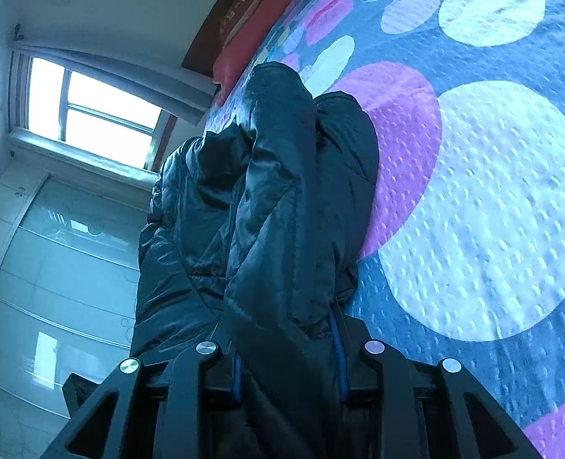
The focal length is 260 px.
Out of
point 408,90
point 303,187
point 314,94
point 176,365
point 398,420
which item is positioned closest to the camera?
point 398,420

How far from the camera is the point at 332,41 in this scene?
260mm

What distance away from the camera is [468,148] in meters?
0.09

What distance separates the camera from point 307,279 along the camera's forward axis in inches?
3.83

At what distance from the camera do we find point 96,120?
1.81 meters

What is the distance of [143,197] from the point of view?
233.6cm

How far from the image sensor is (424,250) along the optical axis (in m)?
0.10

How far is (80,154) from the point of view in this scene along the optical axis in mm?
1817

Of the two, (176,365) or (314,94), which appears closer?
(176,365)

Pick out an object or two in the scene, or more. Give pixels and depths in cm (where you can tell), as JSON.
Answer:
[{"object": "bright window", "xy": [91, 108]}, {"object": "pale wardrobe", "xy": [53, 280]}, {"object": "jacket", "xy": [275, 201], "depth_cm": 10.9}]

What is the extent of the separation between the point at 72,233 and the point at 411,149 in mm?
2723

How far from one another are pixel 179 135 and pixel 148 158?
1.808 ft

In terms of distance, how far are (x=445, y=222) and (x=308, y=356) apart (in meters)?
0.08

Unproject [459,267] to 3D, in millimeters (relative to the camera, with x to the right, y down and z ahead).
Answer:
(72, 15, 86)

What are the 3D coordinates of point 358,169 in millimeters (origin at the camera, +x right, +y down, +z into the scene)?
(42, -34, 137)

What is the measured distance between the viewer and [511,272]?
0.218 ft

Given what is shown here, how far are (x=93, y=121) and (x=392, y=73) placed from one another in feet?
8.81

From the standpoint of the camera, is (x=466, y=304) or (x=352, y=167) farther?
(x=352, y=167)
